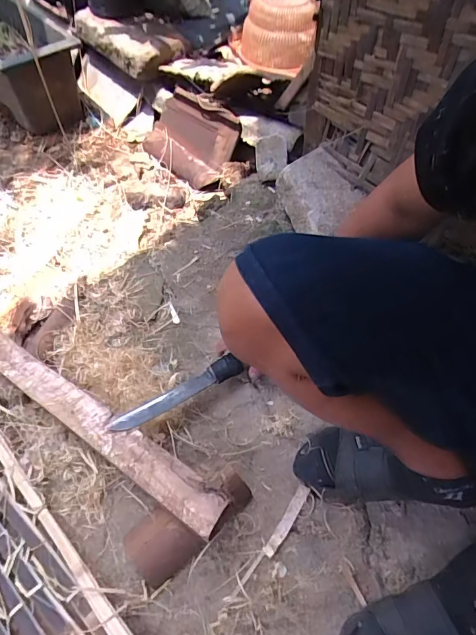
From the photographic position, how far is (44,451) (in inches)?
28.52

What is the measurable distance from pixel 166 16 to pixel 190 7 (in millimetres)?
88

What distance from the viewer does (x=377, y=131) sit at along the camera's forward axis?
0.798m

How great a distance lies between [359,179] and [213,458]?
0.617m

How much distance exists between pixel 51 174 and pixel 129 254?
39.8 centimetres

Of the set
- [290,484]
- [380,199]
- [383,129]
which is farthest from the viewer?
[383,129]

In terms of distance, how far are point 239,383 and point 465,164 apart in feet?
1.692

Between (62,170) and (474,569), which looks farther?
(62,170)

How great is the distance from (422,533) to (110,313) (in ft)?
2.104

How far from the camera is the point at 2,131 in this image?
119.9 centimetres

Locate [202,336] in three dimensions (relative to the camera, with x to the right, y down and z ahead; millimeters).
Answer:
(-69, 36, 804)

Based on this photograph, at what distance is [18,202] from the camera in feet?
3.514

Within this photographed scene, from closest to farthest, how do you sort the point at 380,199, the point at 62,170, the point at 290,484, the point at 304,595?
1. the point at 380,199
2. the point at 304,595
3. the point at 290,484
4. the point at 62,170

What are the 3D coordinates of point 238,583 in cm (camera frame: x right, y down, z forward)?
(0.0, 35.4, 57.4)

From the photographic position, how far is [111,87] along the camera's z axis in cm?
127.8

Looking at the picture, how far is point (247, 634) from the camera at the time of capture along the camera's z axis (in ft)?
1.811

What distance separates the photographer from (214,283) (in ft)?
2.858

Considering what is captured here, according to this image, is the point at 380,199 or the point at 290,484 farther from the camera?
the point at 290,484

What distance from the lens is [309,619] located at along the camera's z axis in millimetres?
557

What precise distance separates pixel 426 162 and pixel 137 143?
42.16 inches

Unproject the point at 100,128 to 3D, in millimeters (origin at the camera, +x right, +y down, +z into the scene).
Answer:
(-417, -574, 1237)

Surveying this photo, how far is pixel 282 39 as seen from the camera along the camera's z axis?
1.087 metres

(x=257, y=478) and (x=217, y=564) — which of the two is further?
(x=257, y=478)
